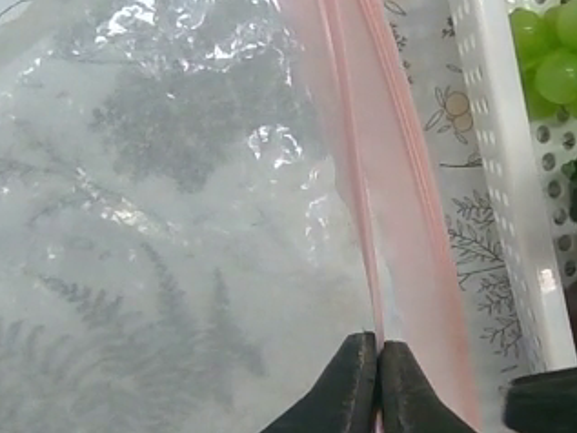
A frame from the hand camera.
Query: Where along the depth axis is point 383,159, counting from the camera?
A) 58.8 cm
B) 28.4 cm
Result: B)
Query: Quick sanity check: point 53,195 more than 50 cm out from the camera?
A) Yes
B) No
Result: B)
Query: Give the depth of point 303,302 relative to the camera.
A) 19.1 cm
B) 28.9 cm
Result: B)
